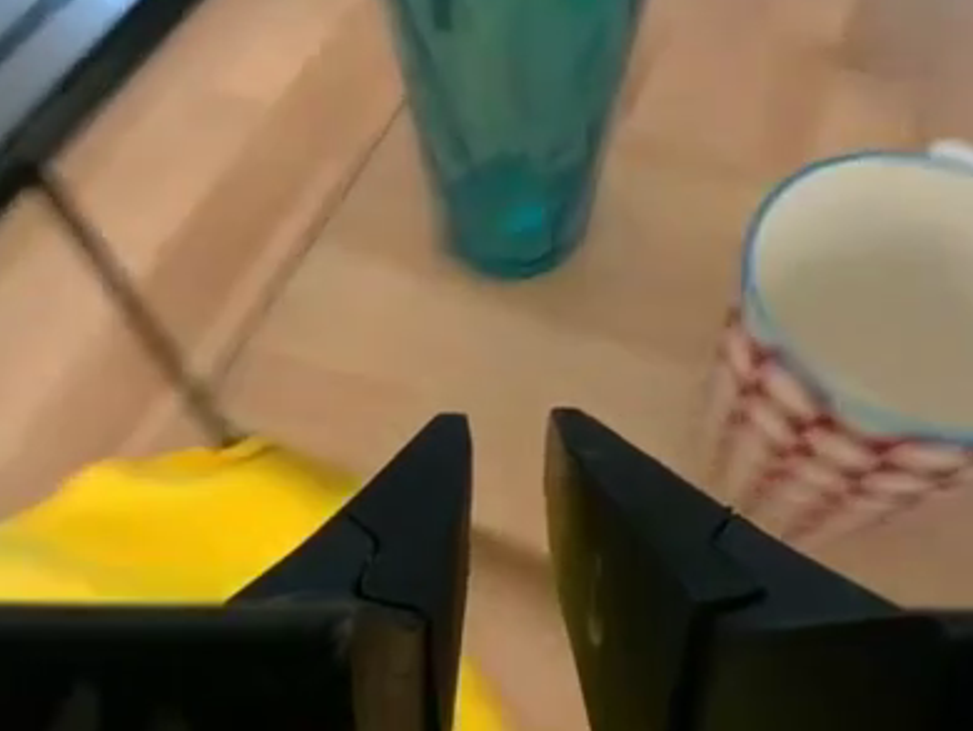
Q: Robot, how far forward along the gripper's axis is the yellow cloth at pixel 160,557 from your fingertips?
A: 16.5cm.
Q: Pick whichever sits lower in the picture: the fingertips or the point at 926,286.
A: The fingertips.
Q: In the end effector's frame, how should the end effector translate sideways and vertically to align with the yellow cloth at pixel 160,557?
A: Left by 11.5cm and down by 14.0cm.
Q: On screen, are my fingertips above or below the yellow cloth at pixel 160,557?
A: Above.
